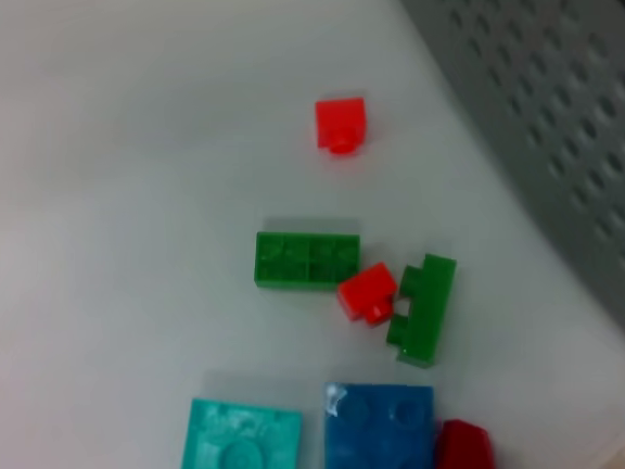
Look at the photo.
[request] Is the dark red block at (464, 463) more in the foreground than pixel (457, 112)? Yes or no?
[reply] yes
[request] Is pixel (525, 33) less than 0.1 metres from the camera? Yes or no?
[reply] no
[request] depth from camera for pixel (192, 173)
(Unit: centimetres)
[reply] 22.1
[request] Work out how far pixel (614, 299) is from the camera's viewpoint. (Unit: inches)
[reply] 7.2
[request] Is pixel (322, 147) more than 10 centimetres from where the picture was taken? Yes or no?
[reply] yes
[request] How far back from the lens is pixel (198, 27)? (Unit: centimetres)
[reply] 23.9
